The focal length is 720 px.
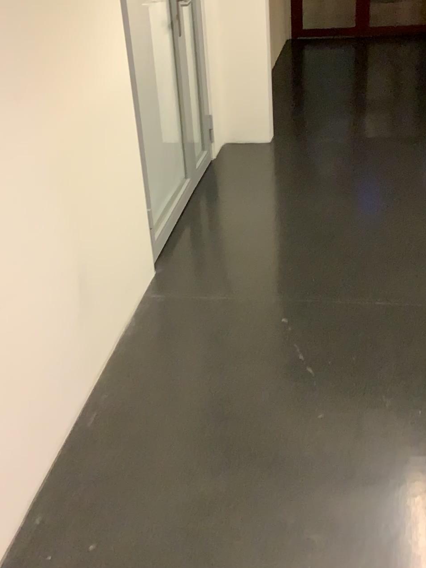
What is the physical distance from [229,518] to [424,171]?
8.75 ft

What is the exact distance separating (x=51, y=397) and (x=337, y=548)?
942mm

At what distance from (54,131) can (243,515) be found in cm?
123

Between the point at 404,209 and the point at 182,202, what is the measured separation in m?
1.17

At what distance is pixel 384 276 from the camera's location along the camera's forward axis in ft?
10.0

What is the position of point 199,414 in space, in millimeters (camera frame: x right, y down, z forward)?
(-42, 420, 2375)

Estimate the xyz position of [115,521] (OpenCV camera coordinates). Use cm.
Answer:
(-26, 64, 202)

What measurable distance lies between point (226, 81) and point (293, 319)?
218 cm

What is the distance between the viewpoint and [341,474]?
2.10 meters

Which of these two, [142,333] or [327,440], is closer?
[327,440]

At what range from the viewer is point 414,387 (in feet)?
7.91

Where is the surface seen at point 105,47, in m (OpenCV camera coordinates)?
(-0.39, -0.85, 2.52)

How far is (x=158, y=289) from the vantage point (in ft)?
10.1

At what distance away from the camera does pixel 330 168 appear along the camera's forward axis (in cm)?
417

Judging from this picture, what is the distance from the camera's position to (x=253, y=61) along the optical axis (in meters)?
4.46

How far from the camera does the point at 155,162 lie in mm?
3418

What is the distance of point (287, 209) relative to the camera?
372 cm

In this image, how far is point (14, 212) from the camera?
1.92m

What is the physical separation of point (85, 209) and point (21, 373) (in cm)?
66
